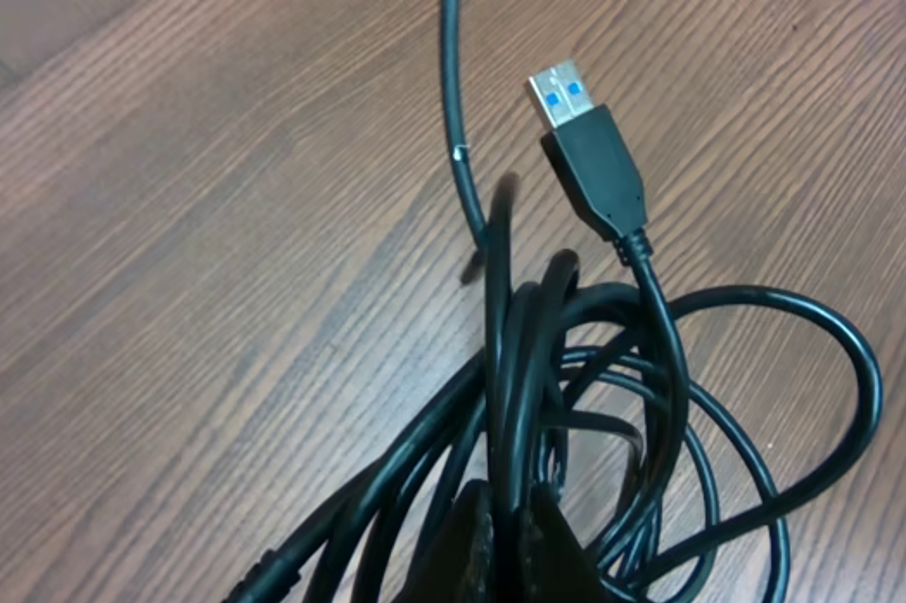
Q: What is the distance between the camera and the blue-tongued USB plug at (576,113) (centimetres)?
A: 12.1
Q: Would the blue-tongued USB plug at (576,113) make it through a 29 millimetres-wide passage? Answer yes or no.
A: yes
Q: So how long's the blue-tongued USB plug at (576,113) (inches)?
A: 1.6
